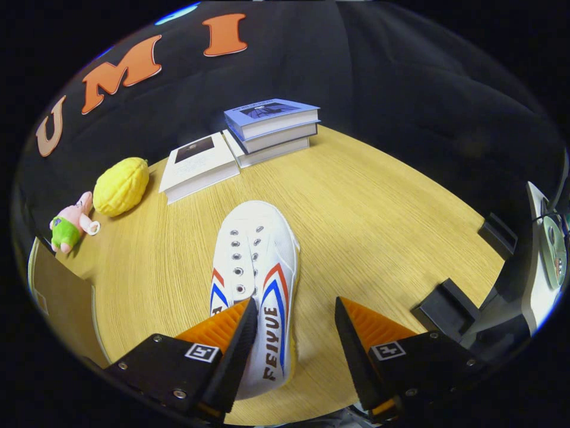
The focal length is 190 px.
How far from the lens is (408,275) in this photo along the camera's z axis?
0.169m

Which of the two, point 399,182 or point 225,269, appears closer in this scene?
point 225,269

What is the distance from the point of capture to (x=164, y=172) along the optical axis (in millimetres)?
362

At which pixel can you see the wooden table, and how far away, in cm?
[385,219], 23.2 cm

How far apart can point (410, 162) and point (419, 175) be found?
428mm

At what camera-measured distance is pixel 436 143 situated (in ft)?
1.559

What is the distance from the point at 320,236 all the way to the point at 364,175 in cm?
16.6

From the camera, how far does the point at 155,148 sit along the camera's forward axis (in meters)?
0.568

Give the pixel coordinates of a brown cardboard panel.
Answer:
(62,302)

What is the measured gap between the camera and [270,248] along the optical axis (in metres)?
0.172

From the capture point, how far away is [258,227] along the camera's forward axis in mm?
196

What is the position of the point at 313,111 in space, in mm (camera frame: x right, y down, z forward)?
(51, -229, 327)

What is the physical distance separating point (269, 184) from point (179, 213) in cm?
16.3

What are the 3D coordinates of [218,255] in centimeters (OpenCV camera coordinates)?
(-6.5, 4.5, 17.8)

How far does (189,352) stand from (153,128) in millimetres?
758

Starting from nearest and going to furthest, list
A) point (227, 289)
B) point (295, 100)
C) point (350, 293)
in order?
point (227, 289) < point (350, 293) < point (295, 100)

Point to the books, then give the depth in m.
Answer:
(273, 128), 0.324 m

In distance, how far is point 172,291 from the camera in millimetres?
191

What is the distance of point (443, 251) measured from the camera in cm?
17.9

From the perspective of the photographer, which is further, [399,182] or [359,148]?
[359,148]
